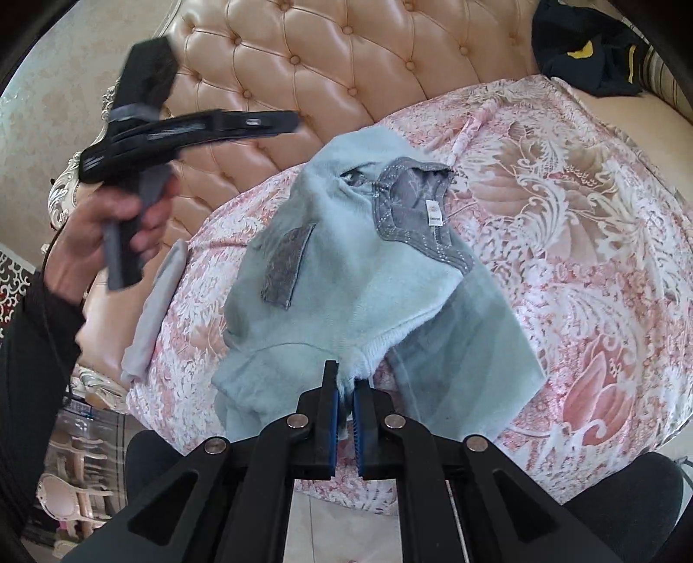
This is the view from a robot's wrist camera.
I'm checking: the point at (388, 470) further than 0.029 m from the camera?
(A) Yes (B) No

(A)

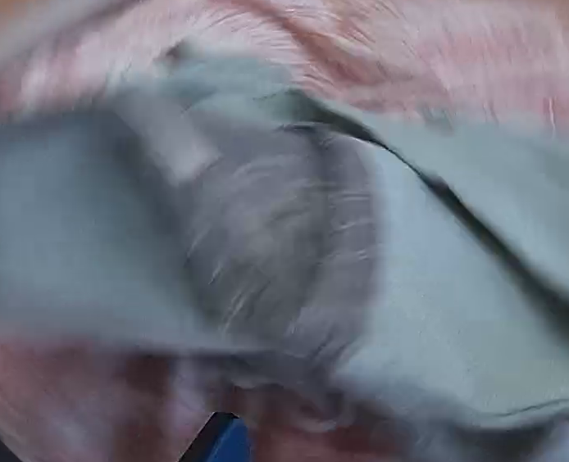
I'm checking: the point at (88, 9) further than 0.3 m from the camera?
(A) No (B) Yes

(B)

